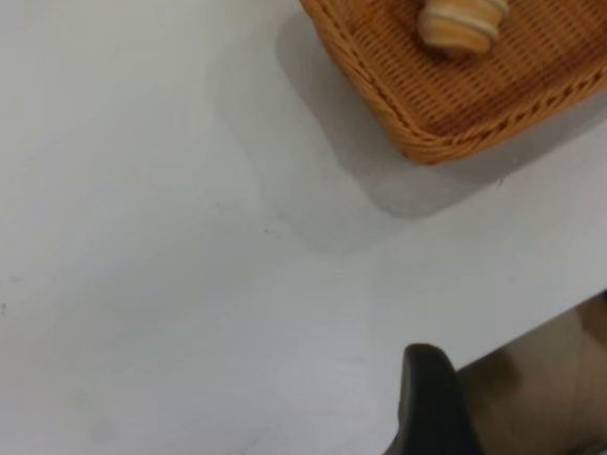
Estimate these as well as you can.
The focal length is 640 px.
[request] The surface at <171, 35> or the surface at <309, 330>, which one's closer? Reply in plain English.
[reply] The surface at <309, 330>, by the look of it.
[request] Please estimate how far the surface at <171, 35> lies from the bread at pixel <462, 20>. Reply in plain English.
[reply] It comes to 22.7 cm.
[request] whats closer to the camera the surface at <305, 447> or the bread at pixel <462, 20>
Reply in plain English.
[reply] The surface at <305, 447> is in front.
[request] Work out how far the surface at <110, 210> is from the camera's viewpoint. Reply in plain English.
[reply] 46.0 cm, roughly.
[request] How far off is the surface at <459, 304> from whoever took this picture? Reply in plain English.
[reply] The camera is 43.0 cm from the surface at <459, 304>.
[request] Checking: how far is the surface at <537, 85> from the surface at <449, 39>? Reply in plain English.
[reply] Estimated: 7.8 cm.
